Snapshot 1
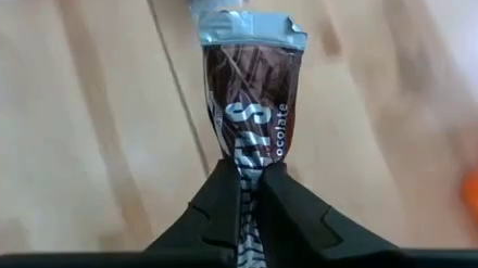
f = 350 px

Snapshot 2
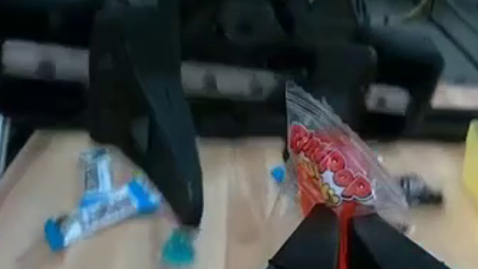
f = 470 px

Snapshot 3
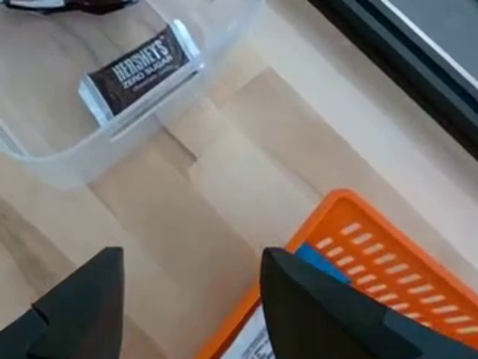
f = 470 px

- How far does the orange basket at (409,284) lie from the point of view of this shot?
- Approx. 0.235 metres
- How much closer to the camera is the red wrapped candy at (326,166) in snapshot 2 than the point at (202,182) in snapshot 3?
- 0.150 metres
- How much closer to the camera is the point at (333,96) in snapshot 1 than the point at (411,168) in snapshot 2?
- 0.356 metres
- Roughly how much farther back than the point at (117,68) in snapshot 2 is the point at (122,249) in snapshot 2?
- Approx. 0.253 metres
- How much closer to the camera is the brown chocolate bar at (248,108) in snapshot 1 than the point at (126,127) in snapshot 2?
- 0.082 metres
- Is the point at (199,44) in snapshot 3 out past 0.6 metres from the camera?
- No
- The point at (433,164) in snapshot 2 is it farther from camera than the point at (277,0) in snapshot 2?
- Yes
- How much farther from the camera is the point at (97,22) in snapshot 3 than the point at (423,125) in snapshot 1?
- 0.088 metres
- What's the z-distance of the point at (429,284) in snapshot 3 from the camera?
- Approx. 0.227 metres
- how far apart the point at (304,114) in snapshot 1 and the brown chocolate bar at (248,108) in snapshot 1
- Approx. 0.085 metres
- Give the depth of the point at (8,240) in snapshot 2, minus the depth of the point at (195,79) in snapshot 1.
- 0.258 metres
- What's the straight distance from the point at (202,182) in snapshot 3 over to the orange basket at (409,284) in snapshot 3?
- Approx. 0.115 metres
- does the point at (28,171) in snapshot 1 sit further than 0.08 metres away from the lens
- Yes
